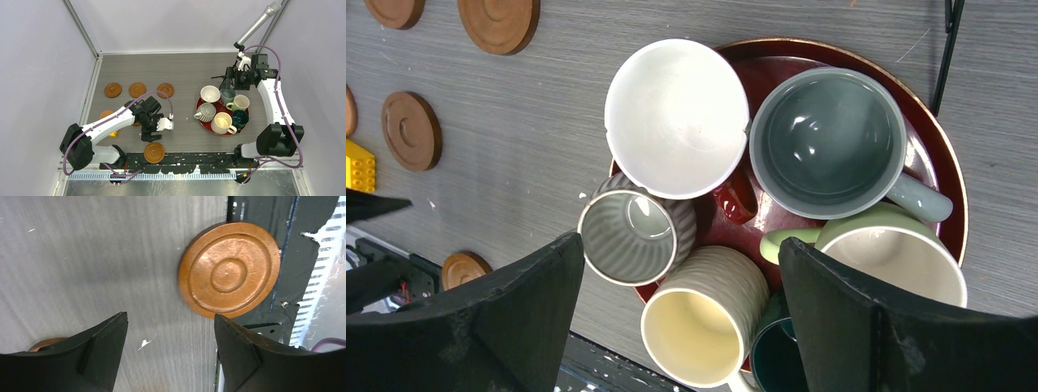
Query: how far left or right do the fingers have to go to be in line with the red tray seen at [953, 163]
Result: Right 7.3 in.
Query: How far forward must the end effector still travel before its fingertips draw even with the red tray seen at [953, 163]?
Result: About 3.6 in.
